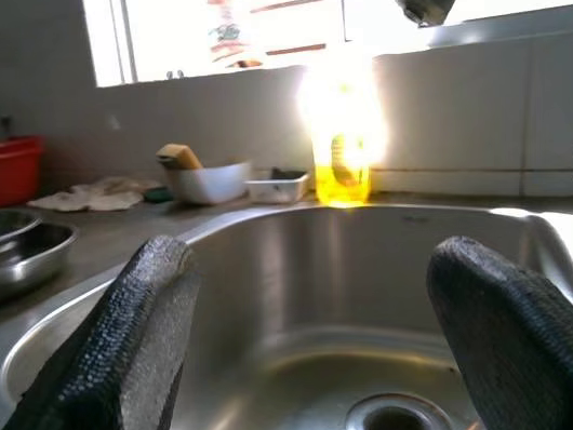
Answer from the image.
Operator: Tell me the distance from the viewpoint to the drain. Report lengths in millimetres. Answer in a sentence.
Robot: The drain sits 464 mm from the camera.
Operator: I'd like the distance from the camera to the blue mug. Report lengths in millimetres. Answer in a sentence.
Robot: I can't answer that: there isn't a blue mug in the photo.
